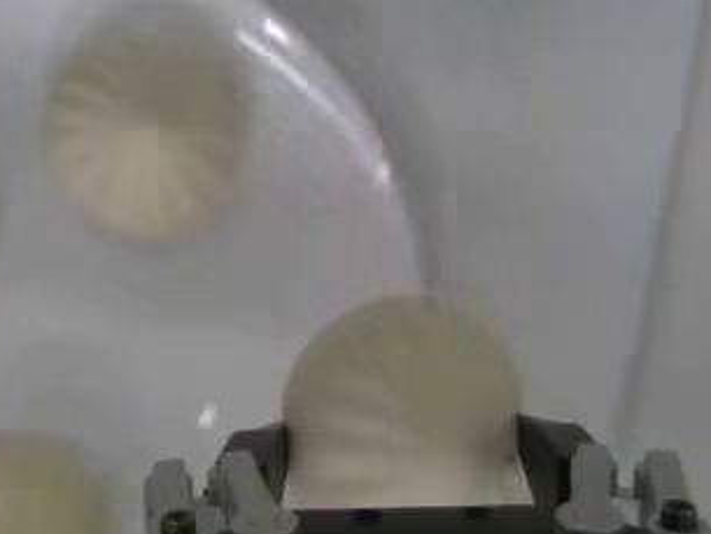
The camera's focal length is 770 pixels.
### Quick one: depth of the held baozi at pixel (402, 392) (cm)? Round it.
about 24 cm

### Quick sanity check: the spot at (488, 427) more than 10 cm out from the camera? Return a boolean.
true

### If you measured from the camera, would the spot at (113, 500) or the spot at (467, 138) be closer?
the spot at (113, 500)

### How much distance lies between the spot at (113, 500) and the held baozi at pixel (402, 392), point to point (cm)? Round it.
about 17 cm

### How far off is the spot at (497, 199) from whoever took this picture (cm)? Round it.
about 40 cm

### The spot at (122, 187) is less than 50 cm from camera, true? Return a boolean.
true

### When you look at this picture and think about how far things are from the camera, which would you say is nearer, the spot at (441, 94) or the spot at (59, 507)?
the spot at (59, 507)

### Between the spot at (59, 507) and the spot at (441, 94), what's the distance (cm)? Round it.
about 26 cm

